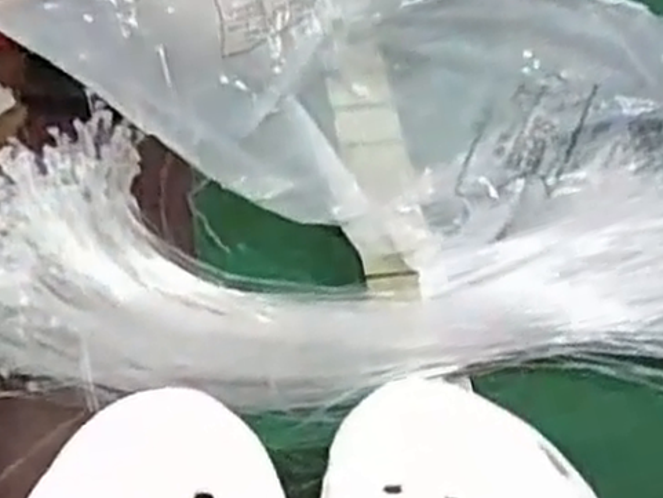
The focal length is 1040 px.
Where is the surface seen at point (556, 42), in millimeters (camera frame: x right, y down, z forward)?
(136, -125, 624)

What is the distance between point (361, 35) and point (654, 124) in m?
0.181

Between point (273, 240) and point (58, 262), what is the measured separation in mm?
107

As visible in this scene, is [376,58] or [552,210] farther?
[376,58]

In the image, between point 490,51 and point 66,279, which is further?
point 490,51

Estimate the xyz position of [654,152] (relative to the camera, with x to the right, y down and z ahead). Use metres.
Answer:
(0.173, -0.052, 0.558)

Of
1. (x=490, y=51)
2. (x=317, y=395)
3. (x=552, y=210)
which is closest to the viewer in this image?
(x=317, y=395)

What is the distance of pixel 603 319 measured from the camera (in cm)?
50.4

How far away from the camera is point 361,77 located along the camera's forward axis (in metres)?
0.621

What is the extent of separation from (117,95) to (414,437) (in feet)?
0.815

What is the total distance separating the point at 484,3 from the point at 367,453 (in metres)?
0.354

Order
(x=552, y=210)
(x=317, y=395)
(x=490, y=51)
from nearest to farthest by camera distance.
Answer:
(x=317, y=395)
(x=552, y=210)
(x=490, y=51)

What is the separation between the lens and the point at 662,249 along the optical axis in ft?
1.712

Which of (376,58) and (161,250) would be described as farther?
(376,58)

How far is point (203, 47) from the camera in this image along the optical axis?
575mm

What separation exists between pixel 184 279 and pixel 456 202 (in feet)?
0.460

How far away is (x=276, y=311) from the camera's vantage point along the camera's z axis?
49.2 centimetres

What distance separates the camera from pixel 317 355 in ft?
1.585

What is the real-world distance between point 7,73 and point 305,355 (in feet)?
0.867

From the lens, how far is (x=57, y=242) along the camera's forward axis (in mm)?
501

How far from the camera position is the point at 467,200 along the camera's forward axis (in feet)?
1.722

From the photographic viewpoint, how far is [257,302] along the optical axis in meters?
0.495

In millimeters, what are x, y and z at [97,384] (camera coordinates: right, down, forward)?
(-106, 61, 476)
